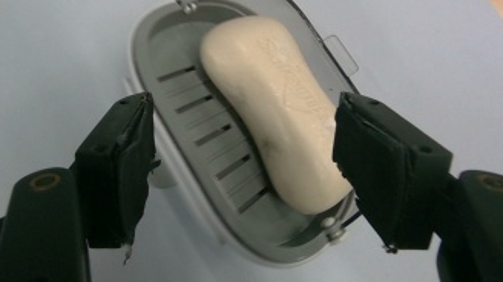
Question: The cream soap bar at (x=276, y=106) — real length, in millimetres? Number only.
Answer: 91

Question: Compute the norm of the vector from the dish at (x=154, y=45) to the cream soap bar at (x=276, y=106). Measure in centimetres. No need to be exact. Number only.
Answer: 6

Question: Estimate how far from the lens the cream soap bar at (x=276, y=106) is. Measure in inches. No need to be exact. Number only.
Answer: 5

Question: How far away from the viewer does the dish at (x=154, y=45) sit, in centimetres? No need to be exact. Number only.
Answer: 15

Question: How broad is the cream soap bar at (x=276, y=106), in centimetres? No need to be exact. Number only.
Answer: 4

